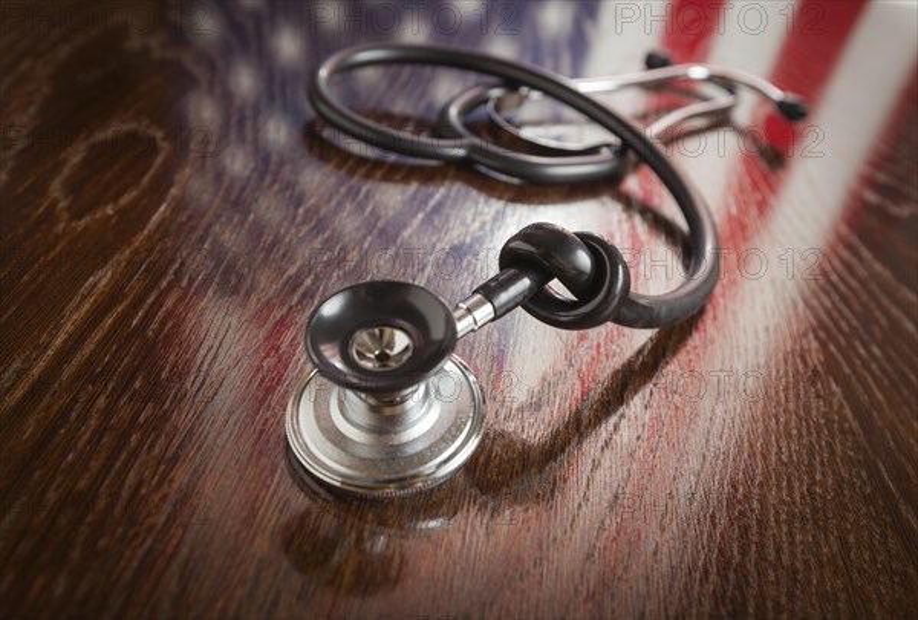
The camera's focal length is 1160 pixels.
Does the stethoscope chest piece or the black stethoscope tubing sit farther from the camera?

The black stethoscope tubing.

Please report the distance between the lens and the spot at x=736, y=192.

44.9 cm.

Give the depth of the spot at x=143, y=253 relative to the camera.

37.3 cm.

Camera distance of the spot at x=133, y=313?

34.7 cm.

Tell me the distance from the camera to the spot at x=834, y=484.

32.0 cm.

